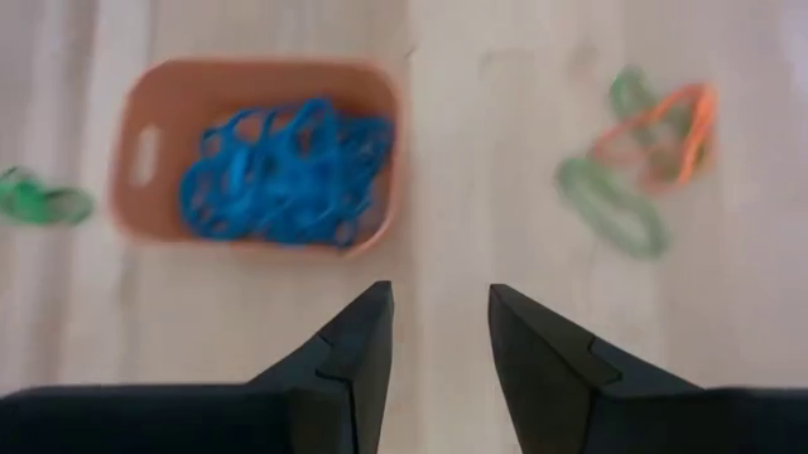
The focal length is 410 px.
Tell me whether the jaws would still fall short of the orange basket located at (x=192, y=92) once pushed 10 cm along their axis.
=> yes
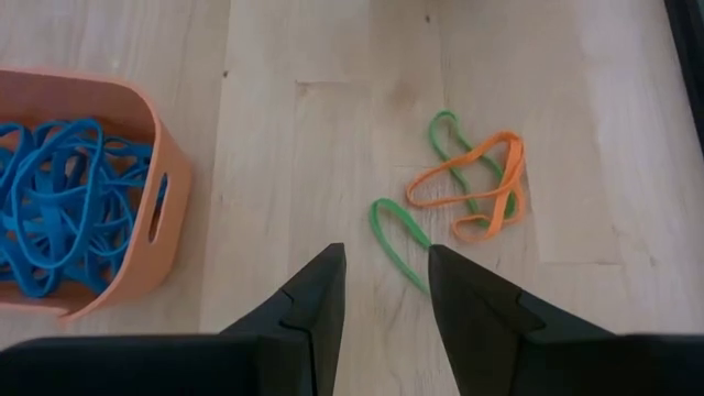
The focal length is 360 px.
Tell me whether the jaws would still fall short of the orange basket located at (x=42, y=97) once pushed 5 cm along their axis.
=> yes
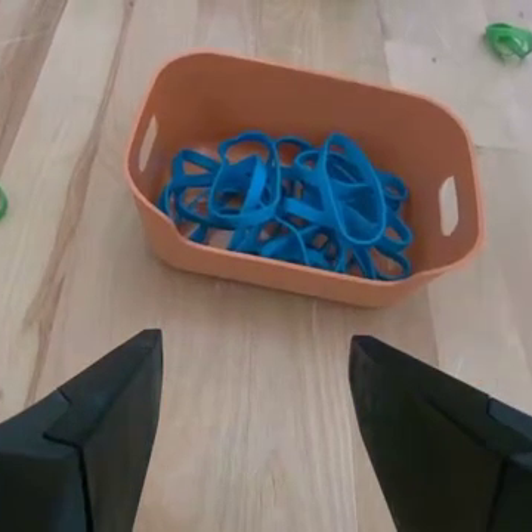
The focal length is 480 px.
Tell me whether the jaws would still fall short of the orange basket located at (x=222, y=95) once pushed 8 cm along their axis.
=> yes
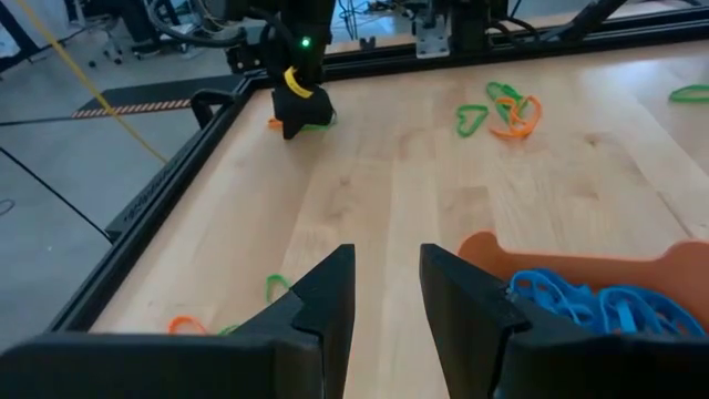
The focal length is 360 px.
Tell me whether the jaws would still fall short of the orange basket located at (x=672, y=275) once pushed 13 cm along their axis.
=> no
